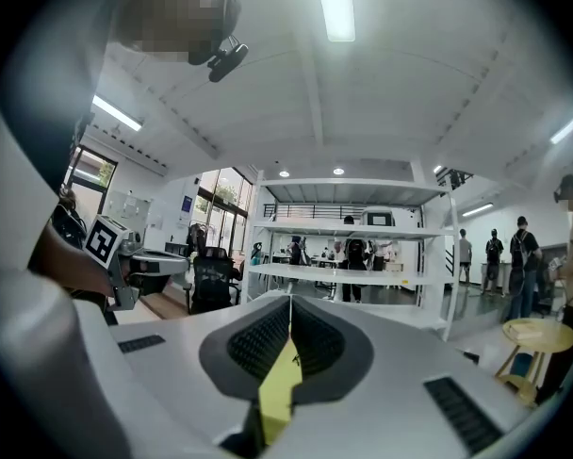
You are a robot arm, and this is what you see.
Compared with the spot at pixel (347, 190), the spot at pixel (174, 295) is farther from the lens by 0.7 metres.
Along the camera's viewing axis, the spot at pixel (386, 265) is 3.4 metres out.
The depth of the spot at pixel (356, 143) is 1.7 metres.
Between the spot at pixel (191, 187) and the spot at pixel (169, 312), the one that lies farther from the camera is the spot at pixel (191, 187).
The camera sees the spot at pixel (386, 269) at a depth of 3.4 metres.
